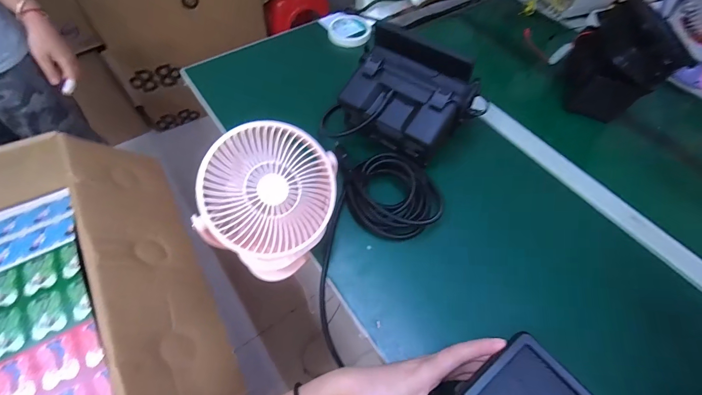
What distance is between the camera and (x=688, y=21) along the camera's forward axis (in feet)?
2.25

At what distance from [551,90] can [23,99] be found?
119.4 cm

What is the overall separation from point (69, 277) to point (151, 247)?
6.20 inches

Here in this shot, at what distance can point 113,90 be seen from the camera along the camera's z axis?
49.65 inches

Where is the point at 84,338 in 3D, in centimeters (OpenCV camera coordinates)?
(-50.0, 26.4, 61.0)

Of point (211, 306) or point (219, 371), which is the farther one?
point (211, 306)

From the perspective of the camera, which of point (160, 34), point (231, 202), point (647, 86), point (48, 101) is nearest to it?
point (231, 202)

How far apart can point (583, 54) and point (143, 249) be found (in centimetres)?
94.4

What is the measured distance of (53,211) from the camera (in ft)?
2.48

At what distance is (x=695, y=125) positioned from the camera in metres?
0.78

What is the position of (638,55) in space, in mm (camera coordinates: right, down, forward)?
(449, -221, 509)

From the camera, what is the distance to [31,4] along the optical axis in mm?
654

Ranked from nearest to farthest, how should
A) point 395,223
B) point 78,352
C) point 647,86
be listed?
1. point 395,223
2. point 647,86
3. point 78,352

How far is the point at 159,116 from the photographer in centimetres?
139.5

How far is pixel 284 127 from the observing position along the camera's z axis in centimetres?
37.4

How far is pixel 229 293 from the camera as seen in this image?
3.369ft

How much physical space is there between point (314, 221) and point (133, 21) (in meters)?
1.17

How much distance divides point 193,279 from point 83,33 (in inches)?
36.51

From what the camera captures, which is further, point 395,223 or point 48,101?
point 48,101

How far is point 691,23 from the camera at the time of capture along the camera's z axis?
68.2cm

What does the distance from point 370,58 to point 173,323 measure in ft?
1.93

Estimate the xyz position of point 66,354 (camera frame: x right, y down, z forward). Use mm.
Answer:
(-524, 289, 599)
